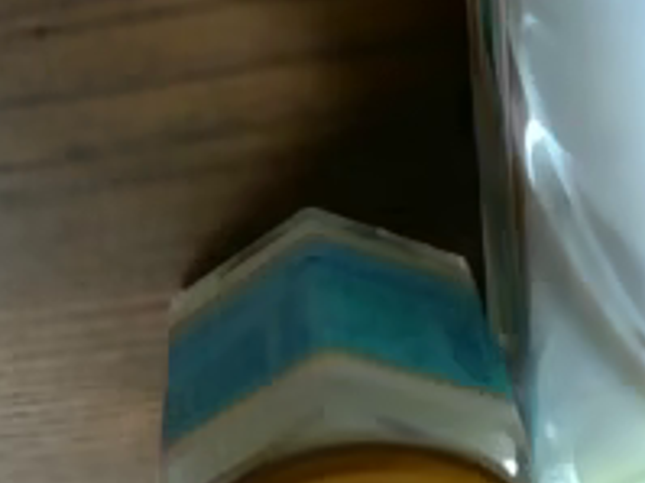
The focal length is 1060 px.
measured depth of the spot at pixel 487,445:
10.2 cm.
Euclidean the spot at pixel 633,445–the spot at pixel 487,445:
2.1 cm.
camera-nearest of the spot at pixel 202,471 and the spot at pixel 244,238:
The spot at pixel 202,471.
the spot at pixel 241,335 z distance from camera:
11.6 cm.
depth reading for the spot at pixel 247,361:
11.0 cm.
est. distance the spot at pixel 202,471 to the spot at pixel 244,238:
4.0 cm.
the spot at pixel 614,238 depth (from camera):
9.8 cm.
